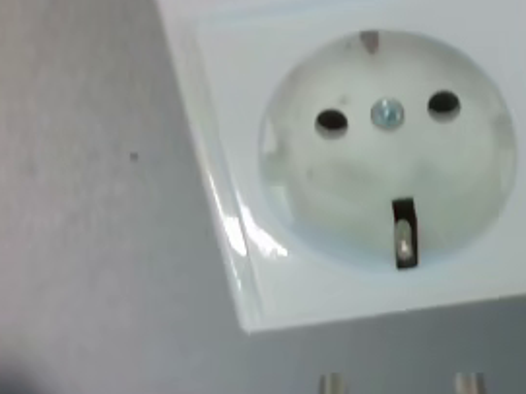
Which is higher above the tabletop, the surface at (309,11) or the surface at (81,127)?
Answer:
The surface at (309,11).
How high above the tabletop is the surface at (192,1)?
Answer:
1.9 inches.
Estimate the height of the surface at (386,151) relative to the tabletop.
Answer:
1.4 inches.
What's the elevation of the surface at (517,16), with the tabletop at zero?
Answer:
2.0 inches.
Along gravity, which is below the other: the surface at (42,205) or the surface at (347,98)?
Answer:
The surface at (42,205).
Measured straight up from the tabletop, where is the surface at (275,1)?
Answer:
1.9 inches.
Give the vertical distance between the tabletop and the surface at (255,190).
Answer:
2.0 inches.
